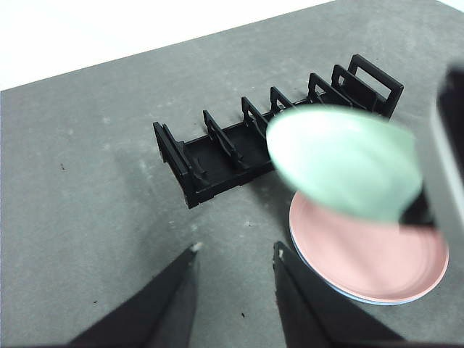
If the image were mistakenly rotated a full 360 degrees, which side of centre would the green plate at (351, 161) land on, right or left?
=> right
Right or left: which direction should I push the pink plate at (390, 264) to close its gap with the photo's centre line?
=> left
